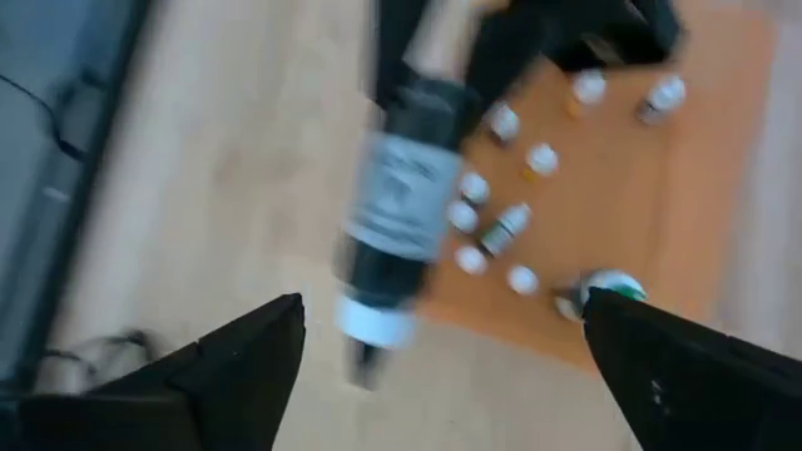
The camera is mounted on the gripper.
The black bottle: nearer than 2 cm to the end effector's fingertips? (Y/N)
N.
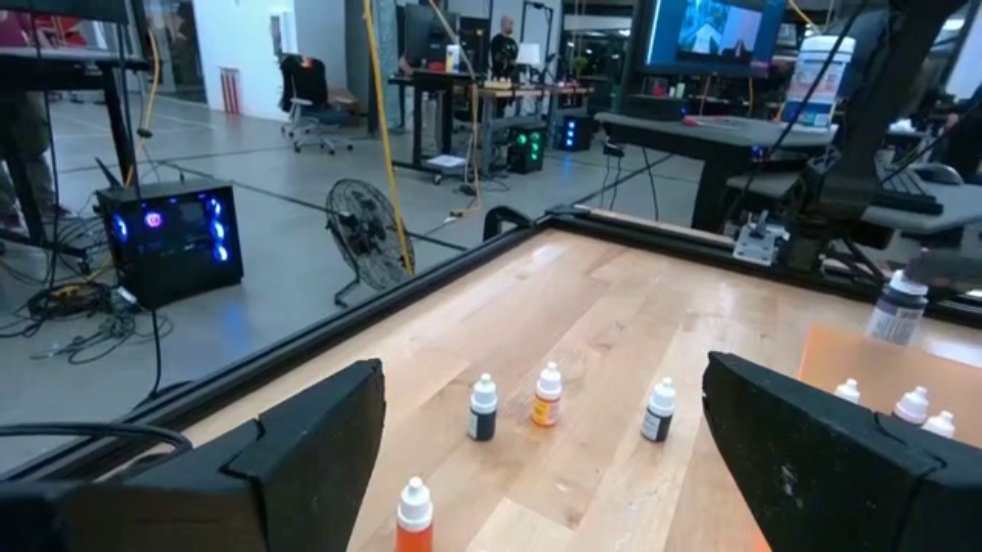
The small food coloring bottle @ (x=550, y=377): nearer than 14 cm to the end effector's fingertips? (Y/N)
N.
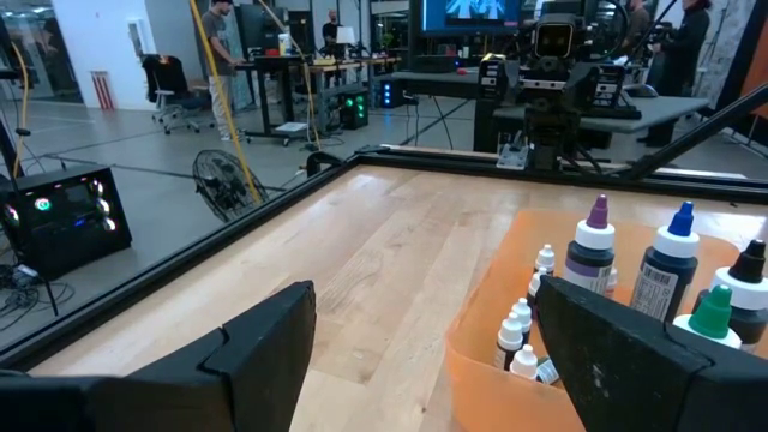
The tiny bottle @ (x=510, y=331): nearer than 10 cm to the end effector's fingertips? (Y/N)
N.
